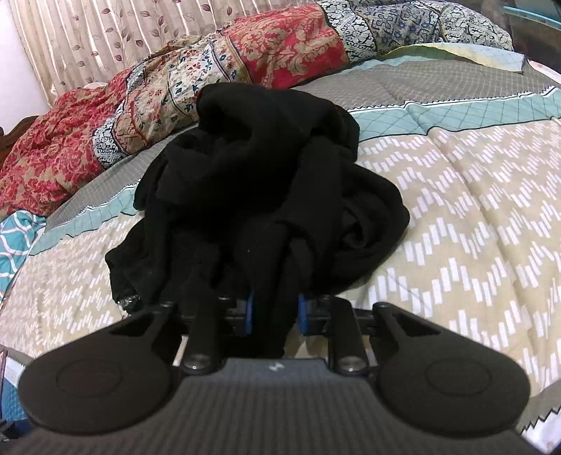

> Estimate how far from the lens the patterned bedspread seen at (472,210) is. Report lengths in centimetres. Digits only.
16.9
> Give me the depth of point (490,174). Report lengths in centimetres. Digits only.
18.5
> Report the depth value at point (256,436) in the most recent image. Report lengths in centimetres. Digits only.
3.5
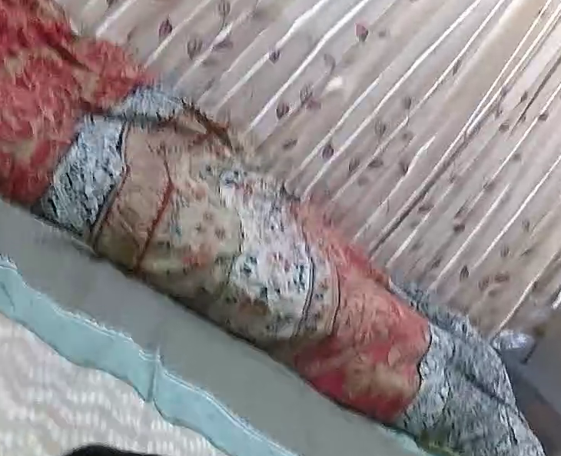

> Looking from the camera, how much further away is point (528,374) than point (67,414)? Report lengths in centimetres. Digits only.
109.0
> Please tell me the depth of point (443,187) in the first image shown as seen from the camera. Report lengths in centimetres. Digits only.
19.6
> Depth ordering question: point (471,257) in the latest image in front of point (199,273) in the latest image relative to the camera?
No.
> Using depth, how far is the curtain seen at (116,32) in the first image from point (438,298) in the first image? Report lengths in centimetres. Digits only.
147.0
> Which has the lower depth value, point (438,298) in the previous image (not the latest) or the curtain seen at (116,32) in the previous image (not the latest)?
point (438,298) in the previous image (not the latest)
